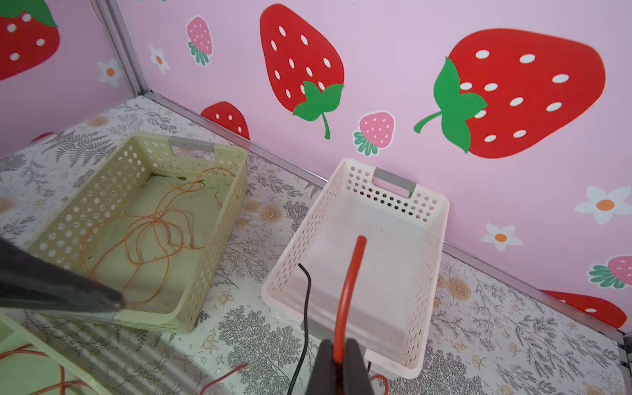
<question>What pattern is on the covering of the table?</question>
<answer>It has a botanical print of grey leafy sprigs and tan flowers on a pale background.</answer>
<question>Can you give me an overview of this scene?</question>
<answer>A gripper is working over a table where plastic baskets sit in front of a brightly decorated pink backdrop. Thin cords are in view, some lying in a basket and one rising up by the gripper. The table is covered with a patterned cloth.</answer>
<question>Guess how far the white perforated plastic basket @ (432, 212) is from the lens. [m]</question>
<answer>0.493</answer>
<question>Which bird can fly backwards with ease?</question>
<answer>The hummingbird</answer>
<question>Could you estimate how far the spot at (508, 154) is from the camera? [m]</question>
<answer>0.381</answer>
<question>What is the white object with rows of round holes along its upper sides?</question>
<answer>A plastic basket</answer>
